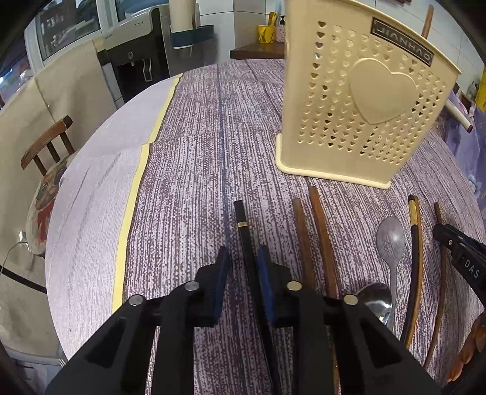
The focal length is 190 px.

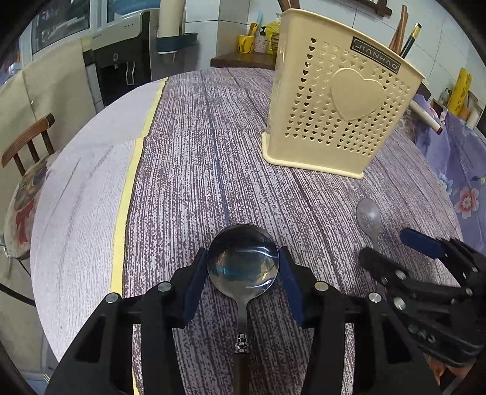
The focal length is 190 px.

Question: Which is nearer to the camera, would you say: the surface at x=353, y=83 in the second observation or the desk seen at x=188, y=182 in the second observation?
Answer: Pretty sure it's the surface at x=353, y=83 in the second observation.

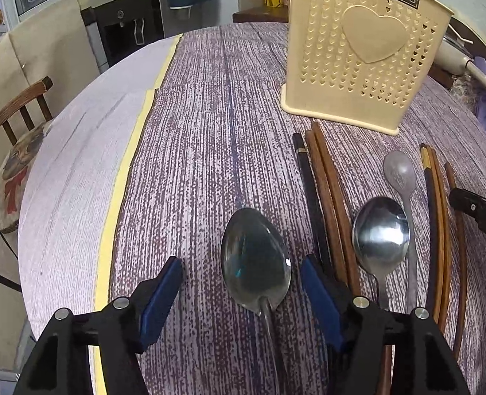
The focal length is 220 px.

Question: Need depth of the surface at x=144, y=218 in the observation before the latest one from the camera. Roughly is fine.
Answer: 0.14 meters or so.

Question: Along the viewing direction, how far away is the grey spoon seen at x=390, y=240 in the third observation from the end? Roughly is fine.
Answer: About 0.12 meters from the camera.

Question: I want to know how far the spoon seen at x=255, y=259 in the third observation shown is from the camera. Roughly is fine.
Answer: Estimated at 0.11 meters.

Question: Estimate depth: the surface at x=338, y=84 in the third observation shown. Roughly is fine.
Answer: Approximately 0.17 meters.

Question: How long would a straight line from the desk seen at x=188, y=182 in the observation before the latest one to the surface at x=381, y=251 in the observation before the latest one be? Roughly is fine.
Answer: About 0.20 meters.

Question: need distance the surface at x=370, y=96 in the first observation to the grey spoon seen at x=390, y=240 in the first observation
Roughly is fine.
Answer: They're about 0.11 meters apart.

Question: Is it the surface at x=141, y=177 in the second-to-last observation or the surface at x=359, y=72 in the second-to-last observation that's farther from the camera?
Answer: The surface at x=141, y=177 in the second-to-last observation, I'd say.

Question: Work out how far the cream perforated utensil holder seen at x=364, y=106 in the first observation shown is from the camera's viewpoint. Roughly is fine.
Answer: Roughly 0.09 meters from the viewpoint.

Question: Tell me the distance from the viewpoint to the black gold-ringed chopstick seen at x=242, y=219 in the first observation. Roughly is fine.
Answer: About 0.14 meters.

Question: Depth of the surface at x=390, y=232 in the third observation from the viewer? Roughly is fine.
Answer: Depth: 0.11 meters.

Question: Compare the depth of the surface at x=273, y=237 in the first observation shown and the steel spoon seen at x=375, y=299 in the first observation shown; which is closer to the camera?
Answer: The steel spoon seen at x=375, y=299 in the first observation shown, I think.

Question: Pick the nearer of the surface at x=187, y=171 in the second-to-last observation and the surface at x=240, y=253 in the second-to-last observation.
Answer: The surface at x=240, y=253 in the second-to-last observation is closer.

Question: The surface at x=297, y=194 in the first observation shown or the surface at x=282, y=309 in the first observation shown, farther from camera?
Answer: The surface at x=297, y=194 in the first observation shown lies farther out.

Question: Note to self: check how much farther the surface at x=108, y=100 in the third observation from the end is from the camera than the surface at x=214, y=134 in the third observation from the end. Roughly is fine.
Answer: Estimated 0.39 meters.

